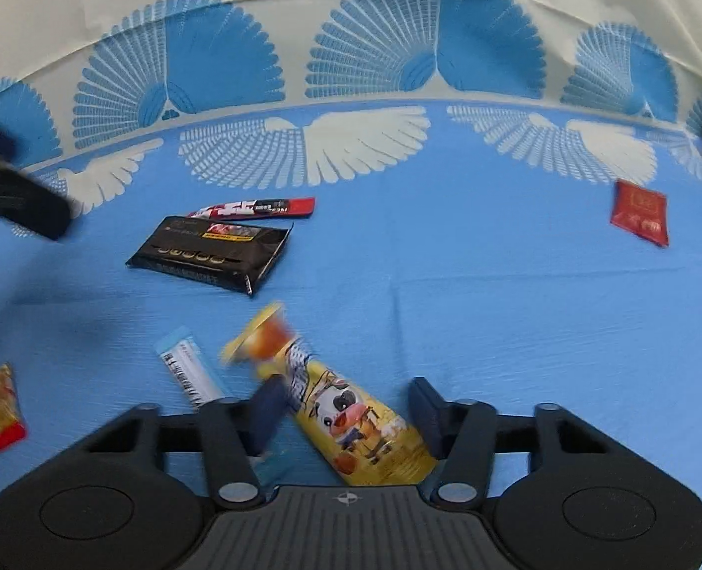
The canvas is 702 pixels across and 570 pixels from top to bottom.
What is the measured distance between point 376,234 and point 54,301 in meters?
0.246

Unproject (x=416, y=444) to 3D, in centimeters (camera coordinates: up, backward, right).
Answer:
(-5.4, -11.7, 2.2)

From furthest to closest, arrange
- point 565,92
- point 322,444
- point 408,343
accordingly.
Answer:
point 565,92 → point 408,343 → point 322,444

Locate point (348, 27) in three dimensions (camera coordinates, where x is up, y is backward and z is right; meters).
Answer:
(0.271, -0.322, -0.002)

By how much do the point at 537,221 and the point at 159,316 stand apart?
0.851ft

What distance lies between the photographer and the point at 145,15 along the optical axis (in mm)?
283

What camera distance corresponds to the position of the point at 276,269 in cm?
21.9

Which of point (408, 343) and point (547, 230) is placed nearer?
point (408, 343)

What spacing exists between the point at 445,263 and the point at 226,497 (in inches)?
7.34

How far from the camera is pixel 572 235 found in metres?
0.229

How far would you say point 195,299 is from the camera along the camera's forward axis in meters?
0.207

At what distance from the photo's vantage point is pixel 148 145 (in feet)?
1.183

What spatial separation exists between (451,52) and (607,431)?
1.247 feet

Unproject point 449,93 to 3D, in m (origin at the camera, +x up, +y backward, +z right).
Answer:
(0.213, -0.364, 0.109)

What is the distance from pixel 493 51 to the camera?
33.0 cm

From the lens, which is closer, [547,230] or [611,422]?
[611,422]

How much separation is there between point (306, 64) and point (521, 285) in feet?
1.020

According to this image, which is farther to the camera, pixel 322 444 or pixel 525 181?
pixel 525 181

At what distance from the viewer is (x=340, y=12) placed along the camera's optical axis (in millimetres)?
312

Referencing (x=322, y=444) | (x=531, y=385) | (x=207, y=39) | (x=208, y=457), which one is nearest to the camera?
(x=208, y=457)

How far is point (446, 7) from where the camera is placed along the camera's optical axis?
11.96 inches

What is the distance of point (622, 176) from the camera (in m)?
0.289

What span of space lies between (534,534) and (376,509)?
0.026 metres
